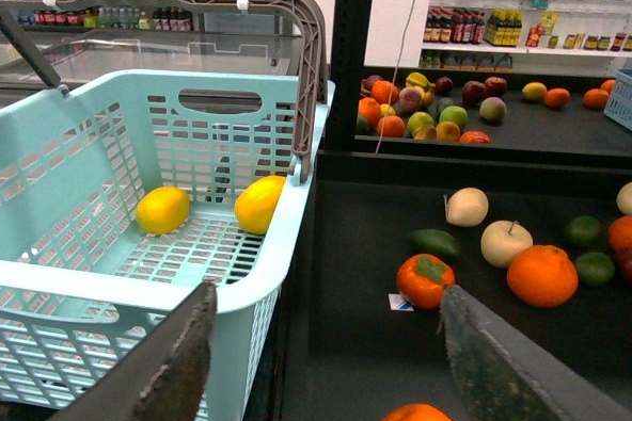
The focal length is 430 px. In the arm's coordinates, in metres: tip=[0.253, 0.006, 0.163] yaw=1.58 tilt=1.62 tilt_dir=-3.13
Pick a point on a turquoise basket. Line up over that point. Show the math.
Turquoise basket: pixel (59, 282)
Where the gripper would land: below the picture
Gap right in the picture ≈ -0.115 m
Gap up in the picture ≈ 0.081 m
Picture right, in the arm's axes = (cos(yaw), sin(yaw)) = (cos(1.58), sin(1.58)) = (-0.009, 1.000)
Picture up, in the arm's axes = (-sin(yaw), cos(yaw)) = (-1.000, -0.009)
Move = gap right * picture right + gap up * picture up = -0.115 * (-0.009, 1.000) + 0.081 * (-1.000, -0.009) = (-0.080, -0.116) m
Goal = tip + move = (0.253, 0.006) + (-0.080, -0.116) = (0.173, -0.110) m
Distance to move = sqrt((-0.080)^2 + (-0.116)^2) = 0.141 m
Lined up before the move (within 0.02 m)? 0.141 >= 0.02, so no
